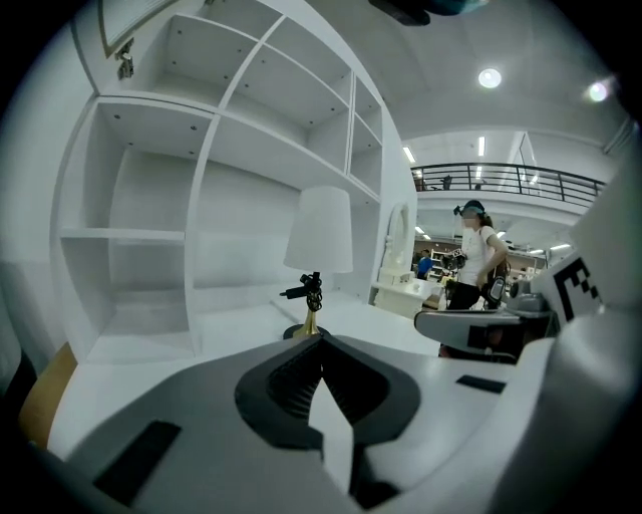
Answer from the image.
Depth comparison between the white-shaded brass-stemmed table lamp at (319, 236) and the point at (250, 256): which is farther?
The point at (250, 256).
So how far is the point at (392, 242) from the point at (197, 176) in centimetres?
147.8 centimeters.
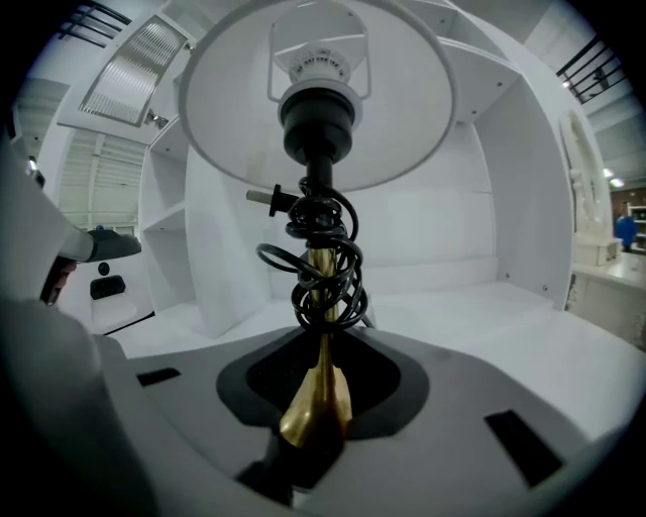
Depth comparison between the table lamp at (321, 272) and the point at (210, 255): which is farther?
The point at (210, 255).
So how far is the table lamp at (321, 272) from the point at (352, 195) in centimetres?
35.7 centimeters.
